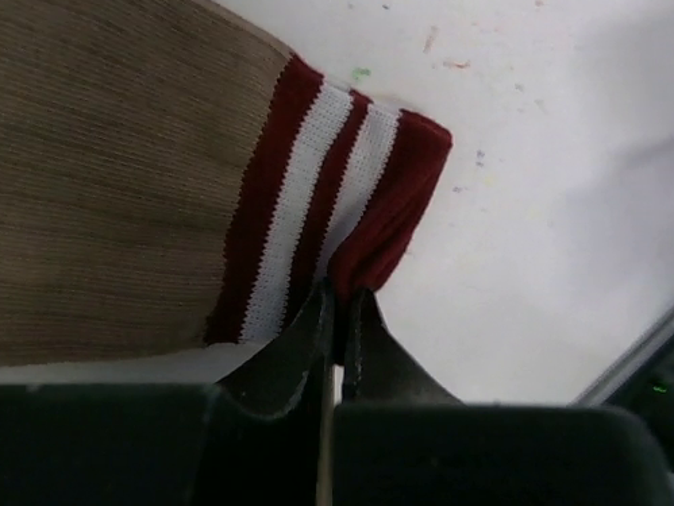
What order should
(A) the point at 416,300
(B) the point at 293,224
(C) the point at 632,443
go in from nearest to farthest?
(C) the point at 632,443
(B) the point at 293,224
(A) the point at 416,300

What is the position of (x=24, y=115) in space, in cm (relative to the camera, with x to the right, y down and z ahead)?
(-5.4, -2.4, 9.4)

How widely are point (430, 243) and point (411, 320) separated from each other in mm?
30

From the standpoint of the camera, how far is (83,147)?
10.1 cm

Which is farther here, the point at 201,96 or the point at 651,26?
the point at 651,26

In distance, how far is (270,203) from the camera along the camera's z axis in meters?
0.133

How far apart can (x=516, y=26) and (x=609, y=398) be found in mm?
282

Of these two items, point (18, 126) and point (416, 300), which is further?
point (416, 300)

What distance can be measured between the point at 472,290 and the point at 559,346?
0.110 m

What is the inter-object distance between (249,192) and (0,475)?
100 mm

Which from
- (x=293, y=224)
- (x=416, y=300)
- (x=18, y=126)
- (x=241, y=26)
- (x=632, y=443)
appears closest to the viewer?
(x=632, y=443)

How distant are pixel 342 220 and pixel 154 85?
6.1 centimetres

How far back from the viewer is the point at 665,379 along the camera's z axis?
16.28 inches

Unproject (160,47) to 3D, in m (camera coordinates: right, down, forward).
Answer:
(-0.035, -0.041, 0.105)

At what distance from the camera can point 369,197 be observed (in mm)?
149

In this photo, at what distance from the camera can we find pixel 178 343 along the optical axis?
0.130 m

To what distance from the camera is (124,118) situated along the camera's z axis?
4.12 inches

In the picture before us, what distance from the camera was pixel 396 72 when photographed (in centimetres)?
15.7

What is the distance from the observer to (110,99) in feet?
0.335

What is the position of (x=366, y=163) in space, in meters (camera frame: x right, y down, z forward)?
(0.008, -0.025, 0.146)

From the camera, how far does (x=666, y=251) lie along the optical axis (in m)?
0.379

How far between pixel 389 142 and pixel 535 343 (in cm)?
17.4

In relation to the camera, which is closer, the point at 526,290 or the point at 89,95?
the point at 89,95
